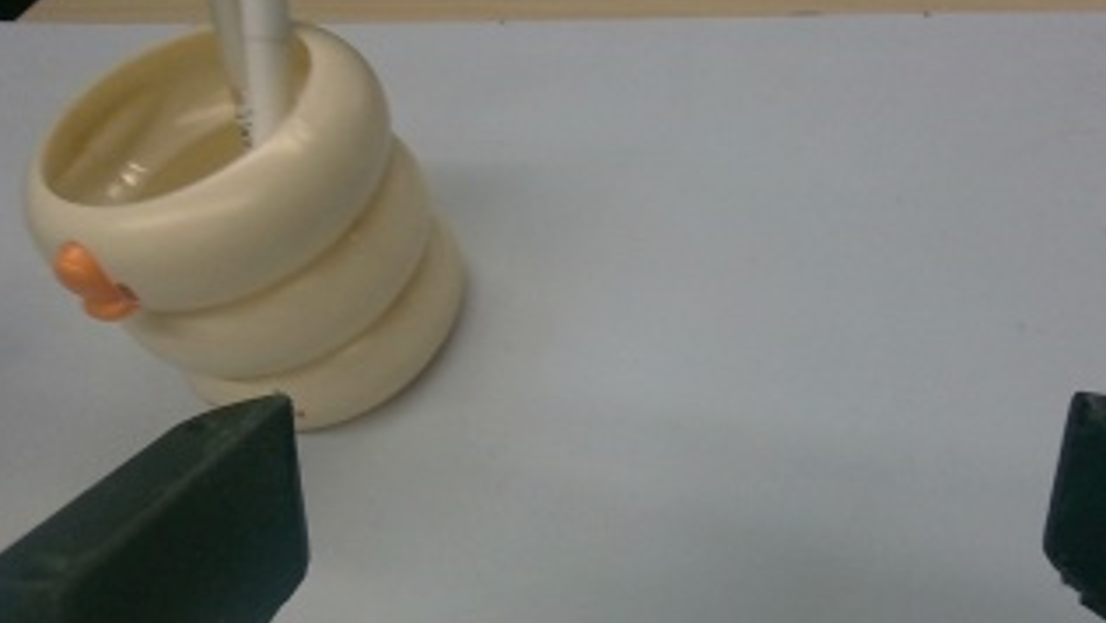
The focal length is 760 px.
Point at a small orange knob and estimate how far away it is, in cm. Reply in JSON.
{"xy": [110, 302], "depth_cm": 19.0}
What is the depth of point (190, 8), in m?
0.498
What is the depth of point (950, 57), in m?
0.306
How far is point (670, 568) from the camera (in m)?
0.209
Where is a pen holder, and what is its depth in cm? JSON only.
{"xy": [264, 257], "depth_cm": 19.1}
